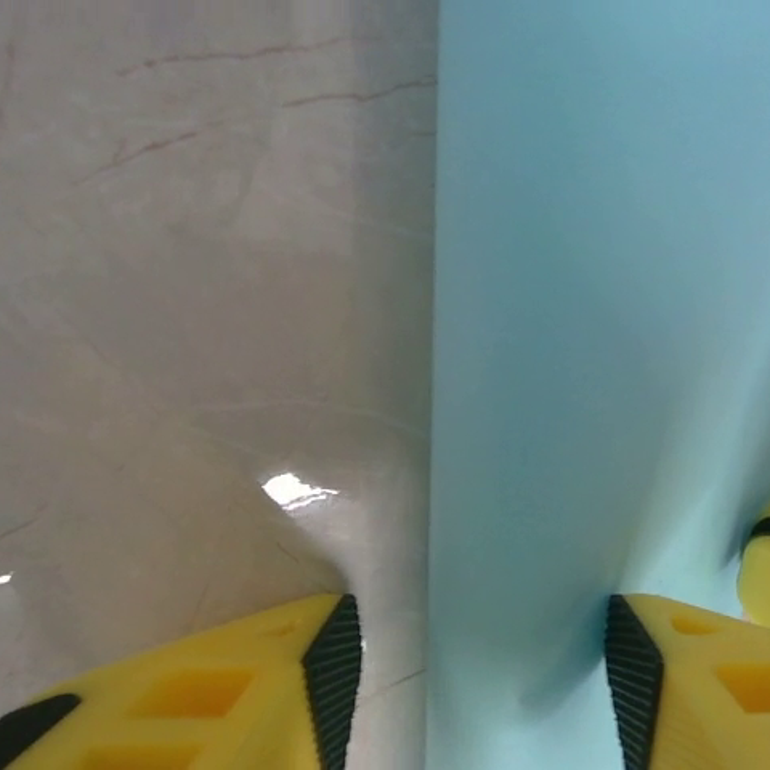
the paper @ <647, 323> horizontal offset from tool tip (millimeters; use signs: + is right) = +25
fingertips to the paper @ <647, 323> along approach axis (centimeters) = 2.1
